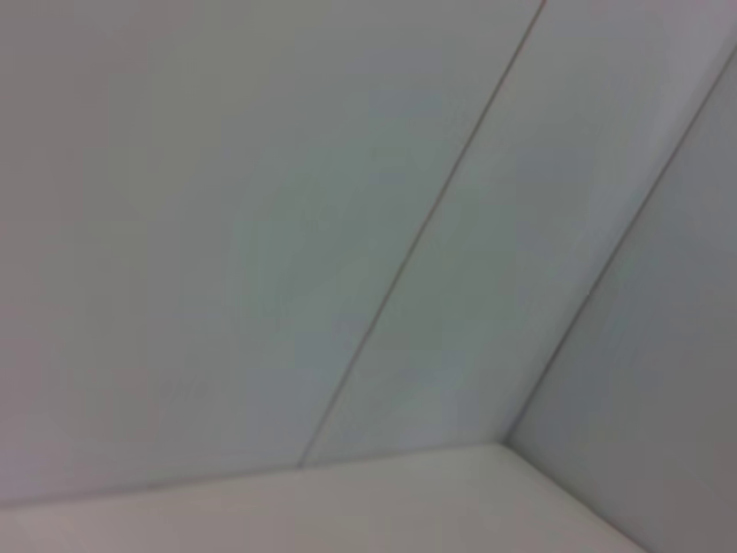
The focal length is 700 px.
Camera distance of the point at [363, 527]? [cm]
50.9 cm, roughly.

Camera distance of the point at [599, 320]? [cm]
79.5 cm, roughly.

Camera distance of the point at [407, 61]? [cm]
40.4 cm, roughly.

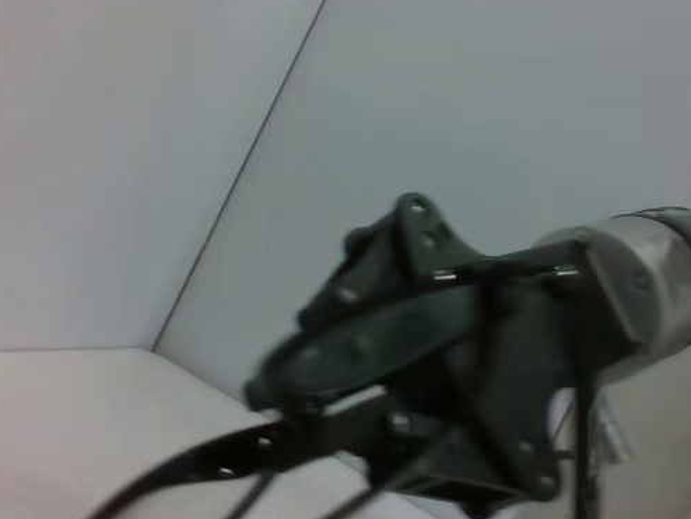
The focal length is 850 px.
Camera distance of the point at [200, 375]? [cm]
83.7 cm, roughly.

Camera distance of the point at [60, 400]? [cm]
61.0 cm, roughly.

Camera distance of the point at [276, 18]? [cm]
77.9 cm, roughly.

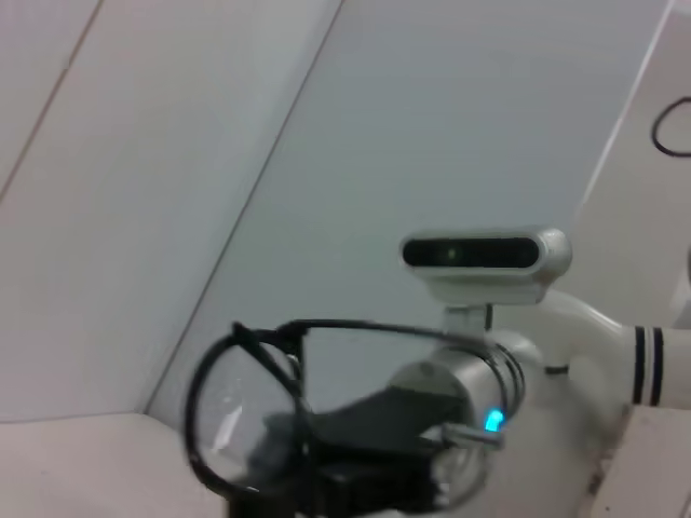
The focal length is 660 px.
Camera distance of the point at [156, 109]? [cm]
61.6 cm, roughly.

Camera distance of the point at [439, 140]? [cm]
80.8 cm, roughly.

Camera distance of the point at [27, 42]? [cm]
45.5 cm, roughly.

